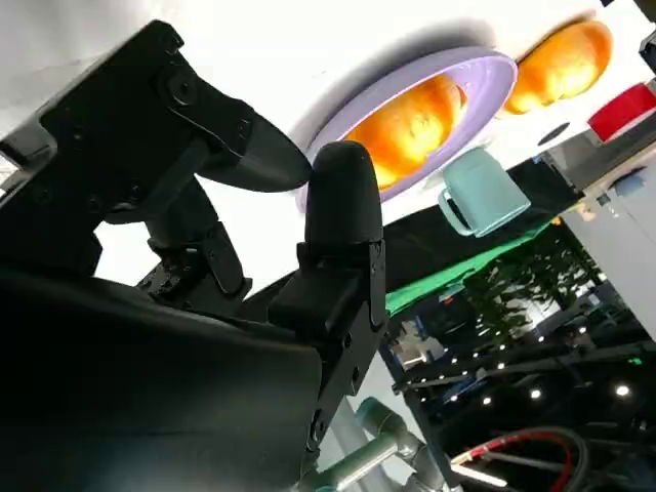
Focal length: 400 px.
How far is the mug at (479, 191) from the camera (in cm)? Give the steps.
Physical size ≈ 9.5 cm
Edges: (445, 216), (506, 173)
Size in the image = √((506 - 445)² + (216 - 173)²) = 75 px
Depth = focal length × physical size / size in the image = 400 × 9.5 / 75 = 50.7 cm
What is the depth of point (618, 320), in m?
3.507
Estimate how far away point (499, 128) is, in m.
0.488
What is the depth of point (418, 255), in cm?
97.9
